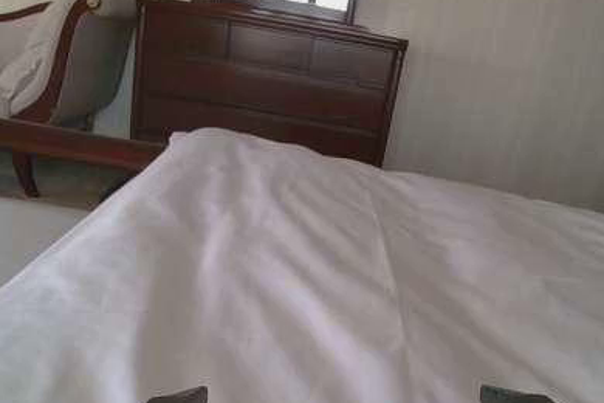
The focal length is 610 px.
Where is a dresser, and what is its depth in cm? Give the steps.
Location: (267, 73)
Opposite edges: (136, 66), (396, 93)
Apparent size = √((396 - 136)² + (93 - 66)²) = 261 px
Actual size ≈ 114.9 cm
Distance from the camera = focal length · actual size / apparent size = 610 · 114.9 / 261 = 268.5 cm
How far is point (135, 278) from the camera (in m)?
0.592
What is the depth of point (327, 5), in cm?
297.9
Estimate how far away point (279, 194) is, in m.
0.917
